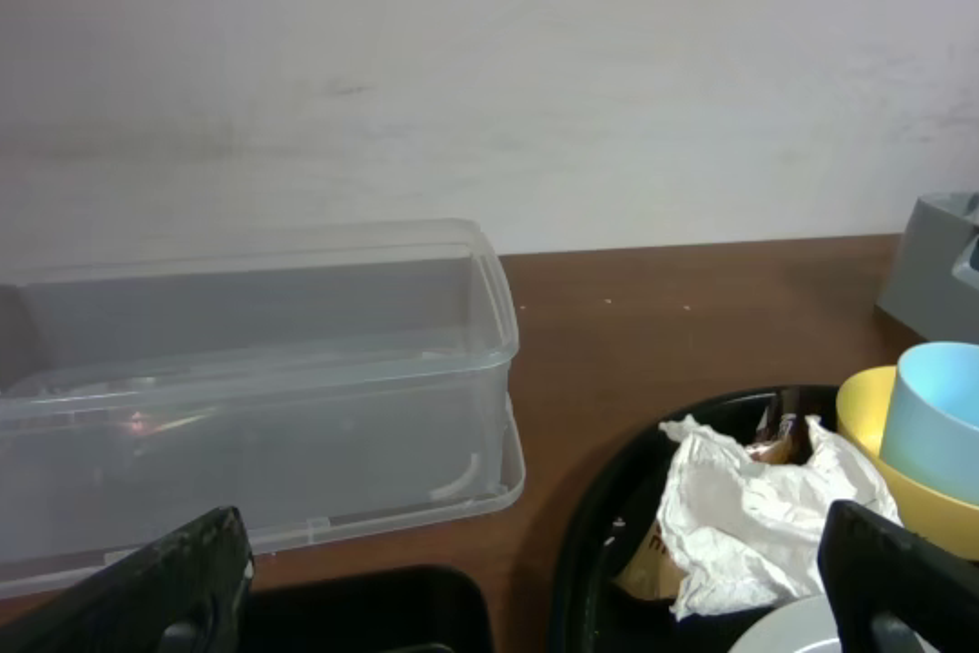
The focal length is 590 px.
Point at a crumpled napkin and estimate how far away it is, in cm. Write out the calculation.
Pixel: (747, 508)
Opposite edges: (659, 523), (884, 486)
Size in pixels = √((884 − 659)² + (523 − 486)²) = 228 px
True size ≈ 11.0 cm
Distance from the camera = focal length × true size / size in pixels = 590 × 11.0 / 228 = 28.5 cm
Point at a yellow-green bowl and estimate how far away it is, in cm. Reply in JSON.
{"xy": [963, 517], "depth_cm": 27.0}
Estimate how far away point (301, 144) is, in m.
0.549
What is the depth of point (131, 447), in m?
0.250
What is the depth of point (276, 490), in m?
0.289
